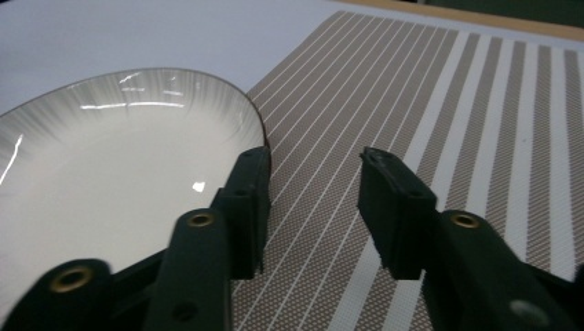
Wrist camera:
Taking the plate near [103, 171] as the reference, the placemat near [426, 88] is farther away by 5.9 cm.
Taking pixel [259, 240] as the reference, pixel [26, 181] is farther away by 11.8 cm.
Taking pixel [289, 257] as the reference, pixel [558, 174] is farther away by 3.1 cm.
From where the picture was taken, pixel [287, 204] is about 19.2 cm away.
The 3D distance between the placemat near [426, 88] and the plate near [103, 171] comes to 27.1 cm.
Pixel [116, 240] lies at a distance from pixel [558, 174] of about 28.6 cm.
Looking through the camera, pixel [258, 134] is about 18.4 cm away.
